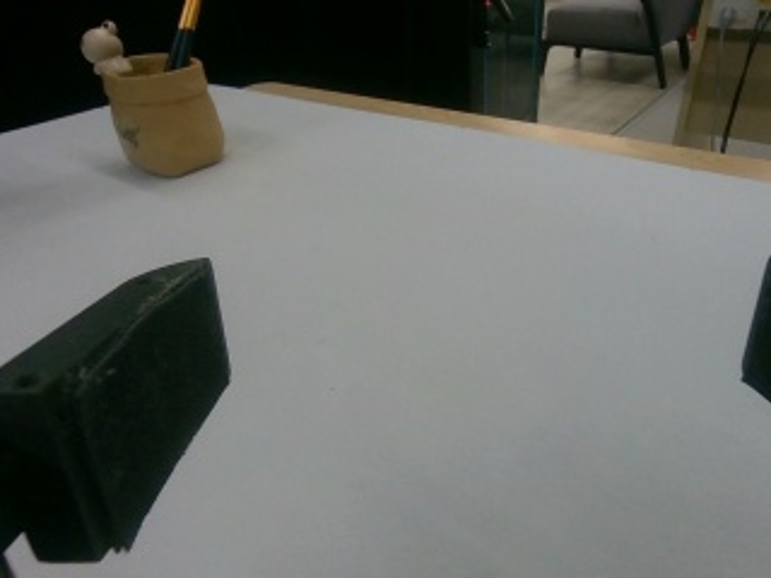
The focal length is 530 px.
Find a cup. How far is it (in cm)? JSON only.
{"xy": [169, 131], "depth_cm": 39.1}
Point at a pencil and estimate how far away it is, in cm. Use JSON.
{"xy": [179, 54], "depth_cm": 40.9}
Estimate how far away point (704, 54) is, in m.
1.370
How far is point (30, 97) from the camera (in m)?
1.016
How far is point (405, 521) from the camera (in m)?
0.169
